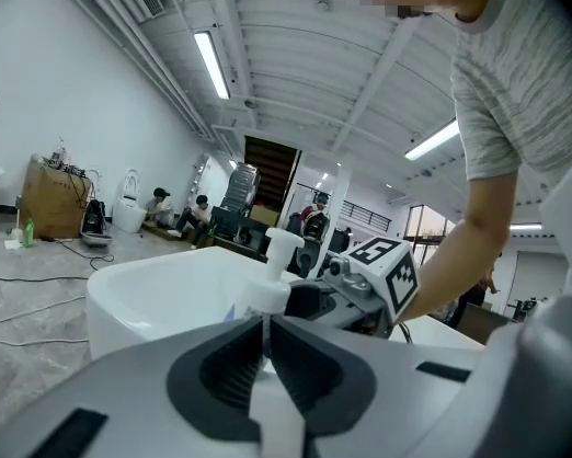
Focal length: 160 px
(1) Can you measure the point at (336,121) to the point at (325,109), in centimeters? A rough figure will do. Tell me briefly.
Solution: Measured in 3D, the distance from the point at (336,121) to the point at (325,109) is 34 cm.
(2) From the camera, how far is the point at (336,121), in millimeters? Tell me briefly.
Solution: The camera sees the point at (336,121) at a depth of 2280 mm.
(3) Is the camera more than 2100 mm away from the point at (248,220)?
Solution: yes
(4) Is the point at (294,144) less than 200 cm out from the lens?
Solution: no
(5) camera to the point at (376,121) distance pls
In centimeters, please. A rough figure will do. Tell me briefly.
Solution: The point at (376,121) is at a depth of 223 cm.
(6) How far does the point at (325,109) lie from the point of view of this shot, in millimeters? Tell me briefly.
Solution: The point at (325,109) sits 2377 mm from the camera.
